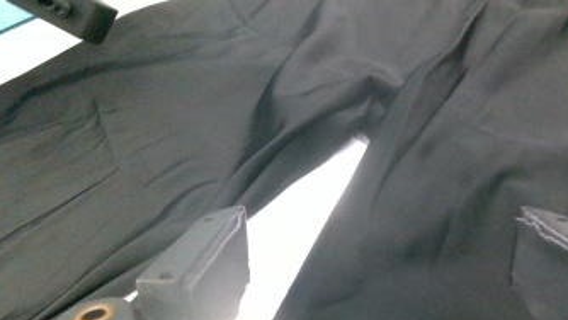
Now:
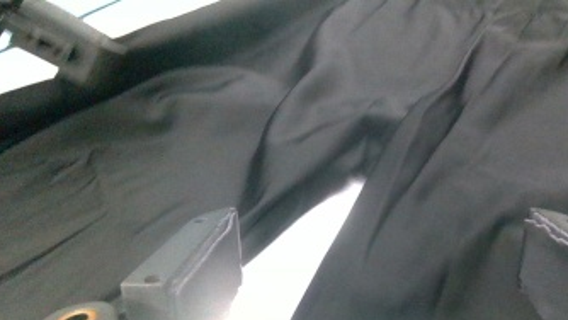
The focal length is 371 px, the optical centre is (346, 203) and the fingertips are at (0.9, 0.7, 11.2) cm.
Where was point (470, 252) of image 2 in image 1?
[471, 203]
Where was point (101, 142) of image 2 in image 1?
[107, 103]
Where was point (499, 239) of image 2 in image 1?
[500, 191]
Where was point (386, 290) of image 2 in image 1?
[391, 238]
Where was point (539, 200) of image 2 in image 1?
[539, 156]
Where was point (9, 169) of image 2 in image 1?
[21, 131]
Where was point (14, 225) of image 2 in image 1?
[31, 181]
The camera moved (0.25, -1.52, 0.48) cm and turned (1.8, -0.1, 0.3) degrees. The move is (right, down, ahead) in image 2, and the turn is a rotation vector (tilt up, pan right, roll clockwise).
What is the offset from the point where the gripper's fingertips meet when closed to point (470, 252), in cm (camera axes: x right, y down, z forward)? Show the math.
Same point in image 1: (471, 203)
Lens distortion: small
Without the rotation = (471, 203) rotated by (-1.8, 0.1, -0.3) degrees = (472, 214)
Disparity in y = 214 − 252 = -38 px
Pixels from centre = 214 − 203 = 11 px
Depth = (focal length × move down − pixels from centre × move ahead) ÷ disparity = (371 × (-1.52) − 11 × 0.48) ÷ (-38) = (-563.92 − 5.28) ÷ (-38) = -569.2 ÷ (-38) = 15.0 cm
Right of the camera = (x − centre x) × depth ÷ focal length = (470 − 346) × 15.0 ÷ 371 = 5.0 cm
Down from the camera = (y − centre y) × depth ÷ focal length = (252 − 203) × 15.0 ÷ 371 = 2.0 cm
Offset = (right, down, depth) − fingertips = (5.0, 2.0, 15.0) − (0.9, 0.7, 11.2) = (4.1, 1.3, 3.8) cm
Would the fingertips close on that exact spot? no
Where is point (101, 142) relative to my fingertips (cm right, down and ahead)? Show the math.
Same point in image 1: (107, 103)
Lens distortion: small
Without the rotation = (107, 103) rotated by (-1.8, 0.1, -0.3) degrees = (109, 117)
Disparity in y = 117 − 142 = -25 px
Pixels from centre = 117 − 203 = -86 px
Depth = (focal length × move down − pixels from centre × move ahead) ÷ disparity = (371 × (-1.52) − (-86) × 0.48) ÷ (-25) = (-563.92 − (-41.28)) ÷ (-25) = -522.64 ÷ (-25) = 20.9 cm
Right of the camera ≈ -14.0 cm
Down from the camera ≈ -3.5 cm
Offset = (right, down, depth) − fingertips = (-14.0, -3.5, 20.9) − (0.9, 0.7, 11.2) = (-14.9, -4.2, 9.7) cm
Would the fingertips close on that exact spot? no
